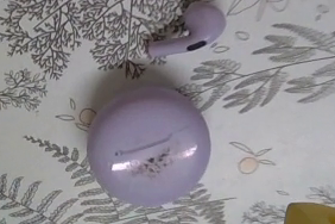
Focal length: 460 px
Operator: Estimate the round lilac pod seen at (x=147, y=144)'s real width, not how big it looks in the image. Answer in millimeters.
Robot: 48
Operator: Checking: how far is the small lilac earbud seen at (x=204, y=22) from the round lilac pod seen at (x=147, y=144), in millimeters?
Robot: 51
